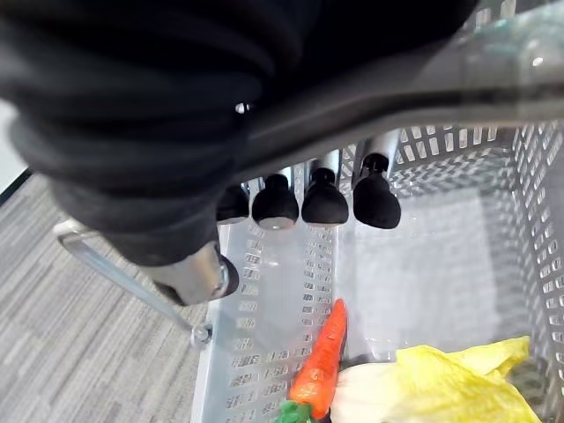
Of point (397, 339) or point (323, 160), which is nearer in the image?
point (323, 160)

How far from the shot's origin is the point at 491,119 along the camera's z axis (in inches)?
2.07

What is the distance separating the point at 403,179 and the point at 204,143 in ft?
1.206

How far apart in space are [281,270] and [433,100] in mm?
225

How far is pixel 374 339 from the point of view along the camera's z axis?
0.306 m

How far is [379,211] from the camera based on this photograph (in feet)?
0.345

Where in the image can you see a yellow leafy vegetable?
[449,382]

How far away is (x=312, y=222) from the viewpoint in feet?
0.377

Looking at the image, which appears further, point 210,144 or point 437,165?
point 437,165

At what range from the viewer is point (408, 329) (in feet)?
0.978

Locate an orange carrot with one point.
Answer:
[322, 357]

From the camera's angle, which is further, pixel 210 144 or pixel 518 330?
pixel 518 330

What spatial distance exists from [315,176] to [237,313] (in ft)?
0.445

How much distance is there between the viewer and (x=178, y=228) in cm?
6.1

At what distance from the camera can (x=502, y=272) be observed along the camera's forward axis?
28.1 cm

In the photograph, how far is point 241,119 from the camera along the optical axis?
0.194 feet

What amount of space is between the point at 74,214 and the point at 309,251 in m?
0.274

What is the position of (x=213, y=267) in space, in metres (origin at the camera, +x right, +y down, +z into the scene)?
(-0.019, 0.014, 0.081)

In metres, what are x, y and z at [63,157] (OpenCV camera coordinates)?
(-0.037, -0.011, 0.046)
